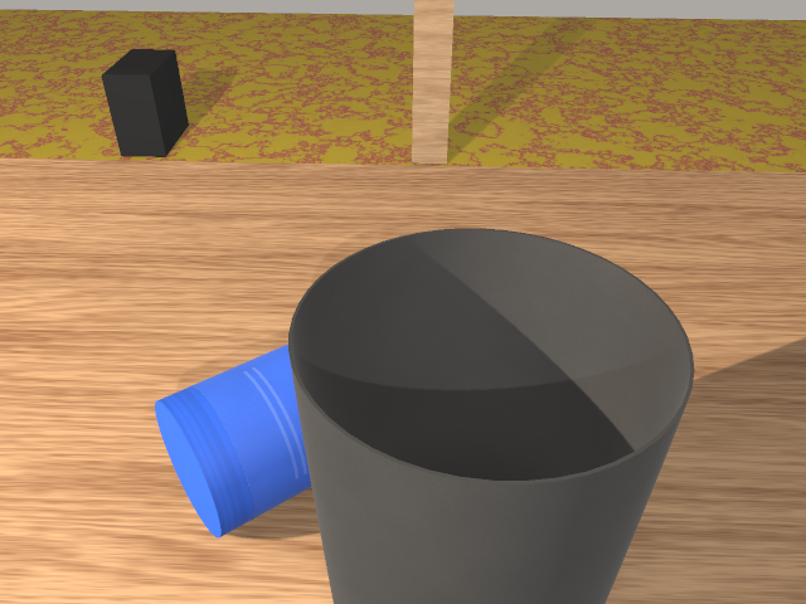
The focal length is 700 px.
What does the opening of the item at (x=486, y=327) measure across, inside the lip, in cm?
~11.7 centimeters
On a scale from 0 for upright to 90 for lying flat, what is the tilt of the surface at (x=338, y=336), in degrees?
~2°
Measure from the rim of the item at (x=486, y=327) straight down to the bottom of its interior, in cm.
~13.4 centimeters
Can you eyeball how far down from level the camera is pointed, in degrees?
~36°
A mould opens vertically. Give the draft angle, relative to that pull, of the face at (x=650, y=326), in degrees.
~2°
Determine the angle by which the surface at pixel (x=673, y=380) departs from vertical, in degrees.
~2°
